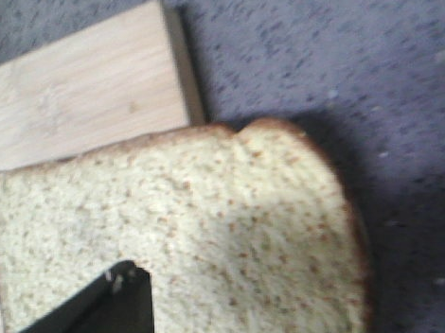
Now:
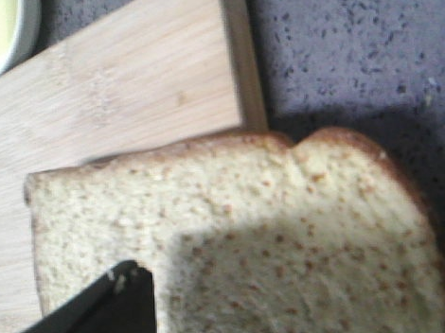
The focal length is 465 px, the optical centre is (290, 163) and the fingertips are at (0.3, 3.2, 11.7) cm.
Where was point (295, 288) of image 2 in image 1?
[244, 237]
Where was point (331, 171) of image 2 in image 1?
[267, 148]
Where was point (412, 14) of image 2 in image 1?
[314, 47]
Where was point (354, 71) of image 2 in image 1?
[274, 87]
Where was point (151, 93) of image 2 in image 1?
[102, 104]
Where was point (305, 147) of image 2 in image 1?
[247, 132]
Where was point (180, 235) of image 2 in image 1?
[145, 209]
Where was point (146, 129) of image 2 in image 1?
[99, 133]
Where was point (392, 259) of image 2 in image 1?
[313, 208]
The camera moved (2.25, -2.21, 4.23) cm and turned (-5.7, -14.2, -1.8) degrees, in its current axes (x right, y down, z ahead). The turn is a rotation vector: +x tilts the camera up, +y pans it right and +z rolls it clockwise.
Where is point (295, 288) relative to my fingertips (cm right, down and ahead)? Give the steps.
In image 1: (244, 237)
Lens distortion: small
With the camera's turn undone = (244, 237) rotated by (5.7, 14.2, 1.8) degrees = (358, 191)
Disparity in y = 191 − 288 = -97 px
Pixels from centre = 191 − 163 = 28 px
Depth = (focal length × move down − pixels from centre × move ahead) ÷ disparity = (465 × (-2.21) − 28 × 4.23) ÷ (-97) = (-1027.65 − 118.44) ÷ (-97) = -1146.09 ÷ (-97) = 11.8 cm
Right of the camera = (x − centre x) × depth ÷ focal length = (295 − 290) × 11.8 ÷ 465 = 0.1 cm
Down from the camera = (y − centre y) × depth ÷ focal length = (288 − 163) × 11.8 ÷ 465 = 3.2 cm
Offset = (right, down, depth) − fingertips = (0.1, 3.2, 11.8) − (0.3, 3.2, 11.7) = (-0.2, 0.0, 0.1) cm
Is that point where the fingertips would close? yes
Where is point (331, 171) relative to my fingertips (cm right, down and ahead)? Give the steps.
In image 1: (267, 148)
Lens distortion: small
With the camera's turn undone = (267, 148) rotated by (5.7, 14.2, 1.8) degrees = (385, 102)
Disparity in y = 102 − 171 = -69 px
Pixels from centre = 102 − 163 = -61 px
Depth = (focal length × move down − pixels from centre × move ahead) ÷ disparity = (465 × (-2.21) − (-61) × 4.23) ÷ (-69) = (-1027.65 − (-258.03)) ÷ (-69) = -769.62 ÷ (-69) = 11.2 cm
Right of the camera = (x − centre x) × depth ÷ focal length = (331 − 290) × 11.2 ÷ 465 = 1.0 cm
Down from the camera = (y − centre y) × depth ÷ focal length = (171 − 163) × 11.2 ÷ 465 = 0.2 cm
Offset = (right, down, depth) − fingertips = (1.0, 0.2, 11.2) − (0.3, 3.2, 11.7) = (0.7, -3.0, -0.5) cm
Is that point where the fingertips would close? no
